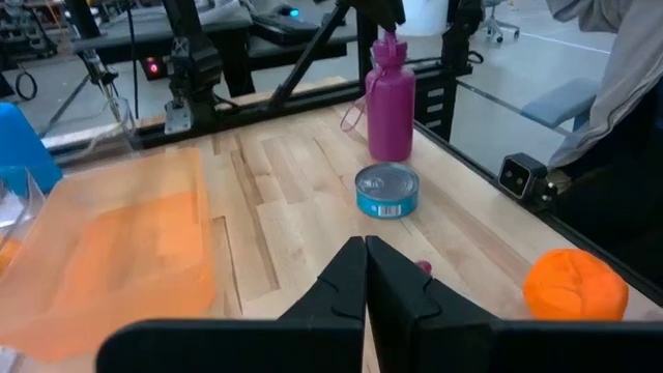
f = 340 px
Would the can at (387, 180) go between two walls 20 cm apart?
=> Yes
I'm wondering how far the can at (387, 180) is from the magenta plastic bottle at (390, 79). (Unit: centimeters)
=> Around 14 cm.
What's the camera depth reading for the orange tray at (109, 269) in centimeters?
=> I'd estimate 40 cm.
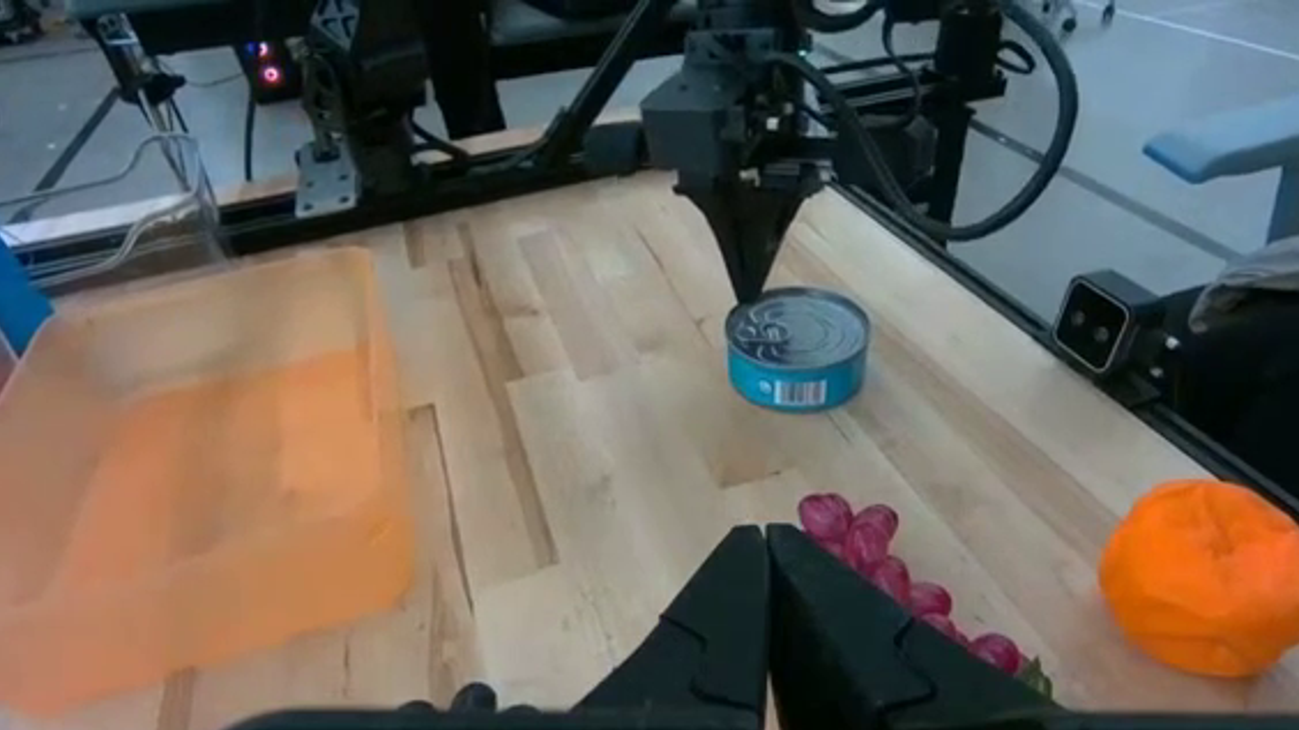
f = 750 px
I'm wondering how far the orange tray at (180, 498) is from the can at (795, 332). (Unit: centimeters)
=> Around 36 cm.
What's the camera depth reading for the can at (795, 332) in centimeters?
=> I'd estimate 44 cm.
